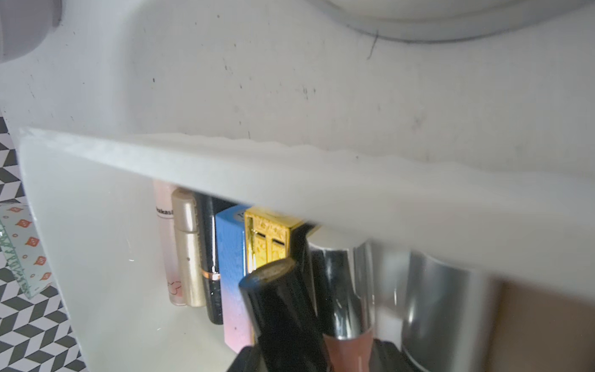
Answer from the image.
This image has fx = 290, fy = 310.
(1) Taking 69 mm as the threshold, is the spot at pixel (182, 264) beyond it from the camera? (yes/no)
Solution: yes
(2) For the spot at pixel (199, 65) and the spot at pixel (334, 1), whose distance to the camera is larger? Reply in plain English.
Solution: The spot at pixel (199, 65) lies farther out.
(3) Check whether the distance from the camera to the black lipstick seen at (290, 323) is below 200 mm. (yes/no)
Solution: yes
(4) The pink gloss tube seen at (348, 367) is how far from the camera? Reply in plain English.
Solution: 96 mm, roughly.
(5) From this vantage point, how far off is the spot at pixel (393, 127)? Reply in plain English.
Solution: Estimated at 89 mm.
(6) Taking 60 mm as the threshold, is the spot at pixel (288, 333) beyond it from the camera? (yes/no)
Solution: yes
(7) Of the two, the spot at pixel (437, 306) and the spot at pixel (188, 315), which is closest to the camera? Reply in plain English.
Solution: Pretty sure it's the spot at pixel (437, 306).
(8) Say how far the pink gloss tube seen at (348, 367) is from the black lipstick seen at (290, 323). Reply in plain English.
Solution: Looks like 28 mm.
